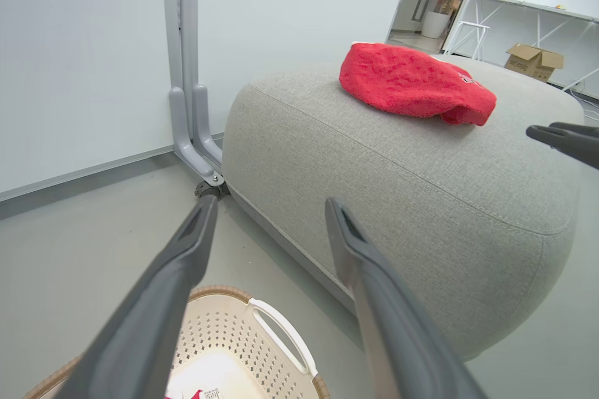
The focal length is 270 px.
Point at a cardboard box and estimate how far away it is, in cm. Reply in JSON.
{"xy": [532, 61], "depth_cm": 218.0}
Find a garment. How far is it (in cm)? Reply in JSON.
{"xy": [407, 83], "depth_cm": 37.3}
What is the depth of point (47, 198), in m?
0.640
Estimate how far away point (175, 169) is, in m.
0.791
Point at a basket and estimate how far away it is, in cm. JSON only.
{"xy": [234, 358], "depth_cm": 41.6}
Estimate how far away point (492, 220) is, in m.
0.280
